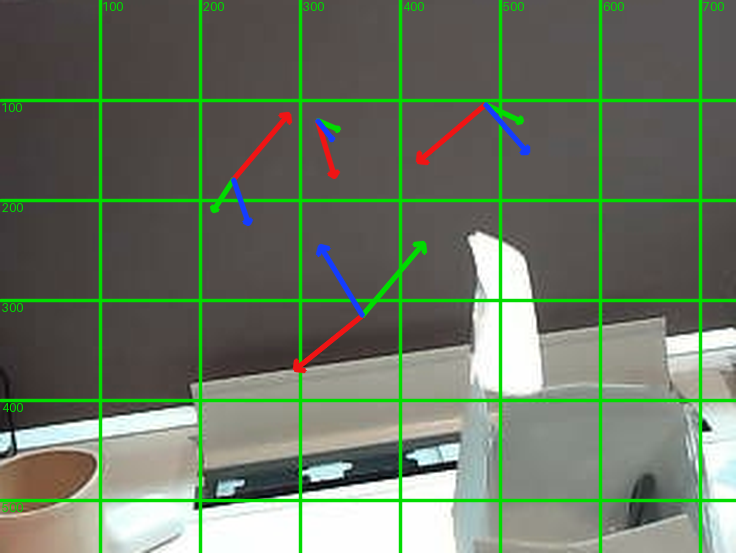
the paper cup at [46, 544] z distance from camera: 58.4 cm
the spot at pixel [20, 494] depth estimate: 63.1 cm
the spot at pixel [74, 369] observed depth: 83.6 cm
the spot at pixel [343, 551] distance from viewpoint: 66.5 cm
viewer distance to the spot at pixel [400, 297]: 83.6 cm
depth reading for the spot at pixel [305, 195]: 80.3 cm
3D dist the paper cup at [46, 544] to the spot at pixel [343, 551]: 17.7 cm
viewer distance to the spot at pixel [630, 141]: 80.7 cm
